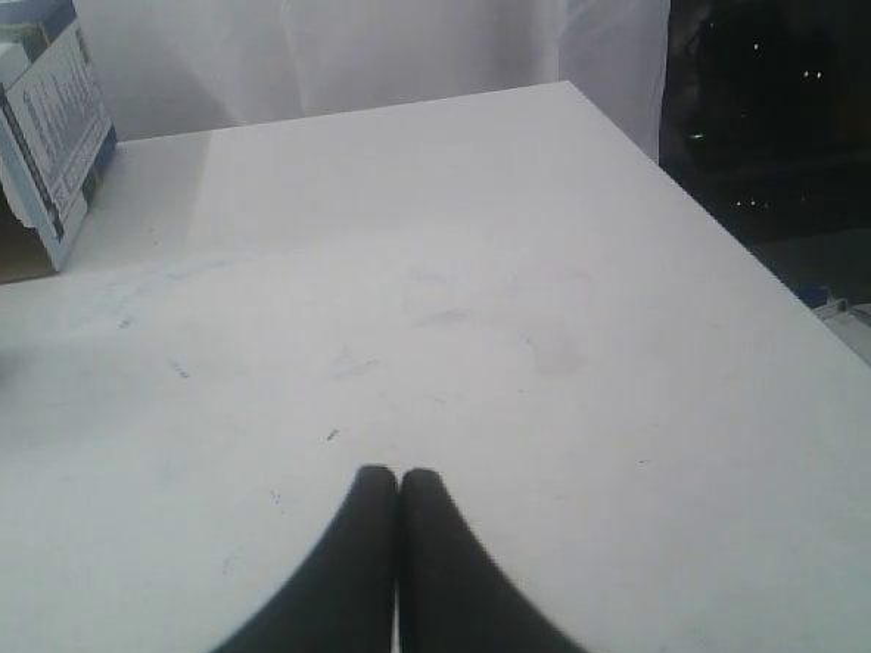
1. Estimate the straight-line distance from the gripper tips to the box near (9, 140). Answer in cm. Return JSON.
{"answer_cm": 42.4}
